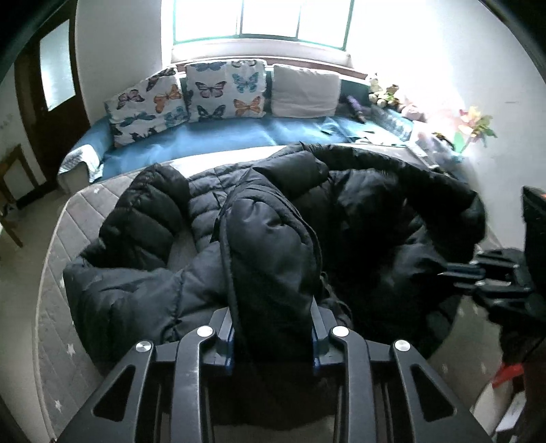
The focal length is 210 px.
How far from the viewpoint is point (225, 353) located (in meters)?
0.07

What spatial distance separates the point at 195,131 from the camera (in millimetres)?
1382

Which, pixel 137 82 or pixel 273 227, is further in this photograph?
pixel 137 82

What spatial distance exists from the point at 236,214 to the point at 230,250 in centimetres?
2.1

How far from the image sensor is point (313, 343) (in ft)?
0.25

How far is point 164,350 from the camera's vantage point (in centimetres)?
6.5

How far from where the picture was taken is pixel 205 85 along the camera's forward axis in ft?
4.40

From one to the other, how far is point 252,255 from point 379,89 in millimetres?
2727

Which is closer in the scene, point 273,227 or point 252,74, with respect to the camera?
point 273,227

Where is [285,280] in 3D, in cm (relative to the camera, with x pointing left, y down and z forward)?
(-0.6, 2.2, 9.7)

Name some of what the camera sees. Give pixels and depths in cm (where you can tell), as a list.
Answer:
- large black puffer jacket (273, 239): 10.6 cm
- dark door (55, 102)
- flower (474, 126)
- grey quilted mattress (55, 300)
- blue sofa (222, 140): 130.9 cm

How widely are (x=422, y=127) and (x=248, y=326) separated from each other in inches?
80.16

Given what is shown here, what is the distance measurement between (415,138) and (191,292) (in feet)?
6.75

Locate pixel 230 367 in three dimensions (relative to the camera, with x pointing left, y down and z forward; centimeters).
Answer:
(1.5, 4.8, 6.4)

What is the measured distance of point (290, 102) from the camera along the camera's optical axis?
1.64 m

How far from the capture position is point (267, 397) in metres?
0.08

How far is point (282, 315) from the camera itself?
0.296 ft

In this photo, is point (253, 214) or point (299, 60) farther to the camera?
point (299, 60)
